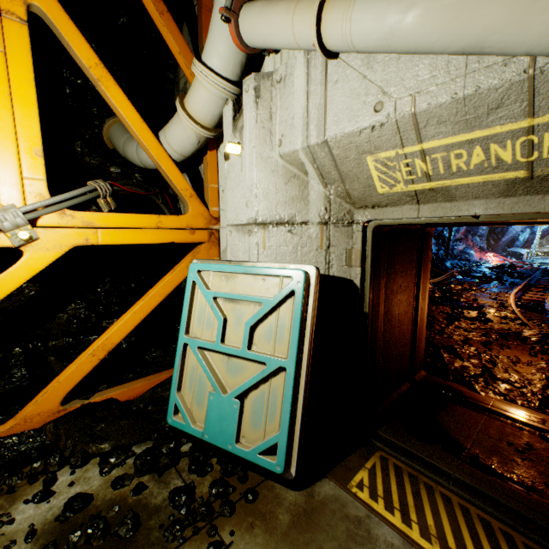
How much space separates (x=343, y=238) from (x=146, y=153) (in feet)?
9.66

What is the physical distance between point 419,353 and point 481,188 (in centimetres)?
300

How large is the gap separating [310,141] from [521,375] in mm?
4728

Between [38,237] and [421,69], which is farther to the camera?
[38,237]

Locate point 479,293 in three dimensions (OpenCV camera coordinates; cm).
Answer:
(738, 69, 986)

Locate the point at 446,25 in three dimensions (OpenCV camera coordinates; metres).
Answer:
(0.92, -1.34, 1.47)

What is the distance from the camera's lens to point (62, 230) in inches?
124

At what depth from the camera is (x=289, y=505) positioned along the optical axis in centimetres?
241

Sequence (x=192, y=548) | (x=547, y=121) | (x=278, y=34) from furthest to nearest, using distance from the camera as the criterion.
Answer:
(x=278, y=34) > (x=192, y=548) > (x=547, y=121)

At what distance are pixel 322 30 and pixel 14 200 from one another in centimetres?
335

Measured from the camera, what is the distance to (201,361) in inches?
119

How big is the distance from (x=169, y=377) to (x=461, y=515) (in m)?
3.71

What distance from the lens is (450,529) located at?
2164 millimetres

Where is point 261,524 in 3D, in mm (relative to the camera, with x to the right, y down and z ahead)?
(-109, 2050, 2250)

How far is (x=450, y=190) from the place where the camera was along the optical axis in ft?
7.18

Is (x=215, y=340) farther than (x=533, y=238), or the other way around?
(x=533, y=238)

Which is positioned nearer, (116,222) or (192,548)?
(192,548)

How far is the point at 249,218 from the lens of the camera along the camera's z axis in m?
3.21

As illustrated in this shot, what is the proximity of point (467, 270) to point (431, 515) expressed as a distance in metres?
14.8

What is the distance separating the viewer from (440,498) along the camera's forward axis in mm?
2398

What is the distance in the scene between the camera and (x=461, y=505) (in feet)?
7.66

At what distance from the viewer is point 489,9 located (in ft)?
4.32

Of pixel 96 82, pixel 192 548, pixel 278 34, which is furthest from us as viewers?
pixel 96 82
